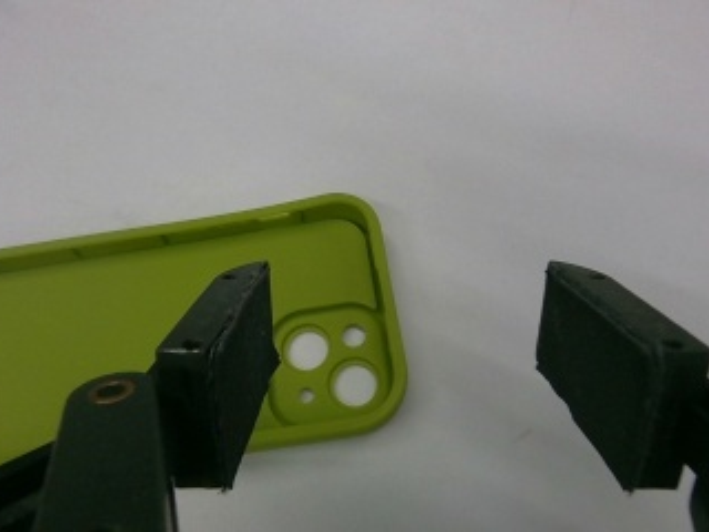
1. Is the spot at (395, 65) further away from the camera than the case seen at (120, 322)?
Yep.
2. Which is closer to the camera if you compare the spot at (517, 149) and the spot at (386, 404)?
The nearer one is the spot at (386, 404).
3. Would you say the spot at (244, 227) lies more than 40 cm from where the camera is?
Nope.
